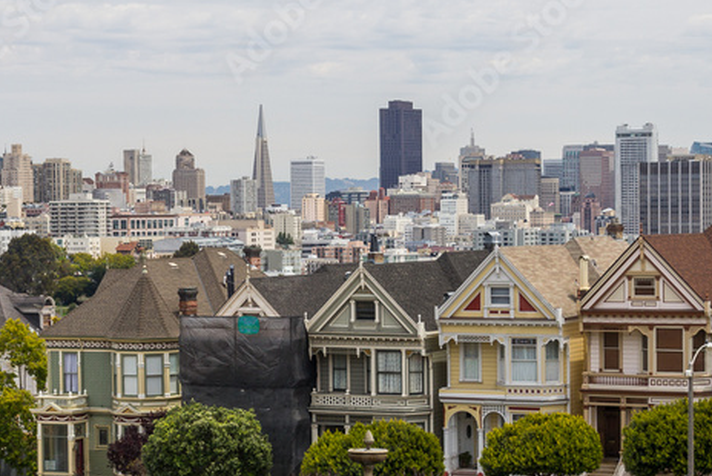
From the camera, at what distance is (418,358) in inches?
2471

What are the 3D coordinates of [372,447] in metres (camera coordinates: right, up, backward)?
(0.48, -6.26, -49.05)

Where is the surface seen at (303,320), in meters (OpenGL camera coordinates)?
(-2.08, -3.23, -64.70)

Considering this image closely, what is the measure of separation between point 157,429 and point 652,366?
59.6ft

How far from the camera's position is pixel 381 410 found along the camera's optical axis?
2471 inches

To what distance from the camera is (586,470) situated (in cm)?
5597

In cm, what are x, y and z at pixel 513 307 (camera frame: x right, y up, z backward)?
(586, -260, -6121)

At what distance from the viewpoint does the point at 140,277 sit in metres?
69.8

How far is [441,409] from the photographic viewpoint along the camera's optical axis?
207 ft

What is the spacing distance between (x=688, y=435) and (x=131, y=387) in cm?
2450

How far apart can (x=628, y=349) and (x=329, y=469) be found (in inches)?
497

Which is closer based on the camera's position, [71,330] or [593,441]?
[593,441]

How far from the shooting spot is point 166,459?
2311 inches

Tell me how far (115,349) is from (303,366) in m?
8.65

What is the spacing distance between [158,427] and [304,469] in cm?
627

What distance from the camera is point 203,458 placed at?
192ft

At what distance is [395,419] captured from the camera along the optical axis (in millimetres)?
60613

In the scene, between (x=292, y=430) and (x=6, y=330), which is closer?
(x=292, y=430)

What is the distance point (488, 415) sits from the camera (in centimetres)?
6130

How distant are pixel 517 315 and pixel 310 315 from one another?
31.0ft

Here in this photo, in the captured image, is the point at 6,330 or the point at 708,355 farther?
the point at 6,330
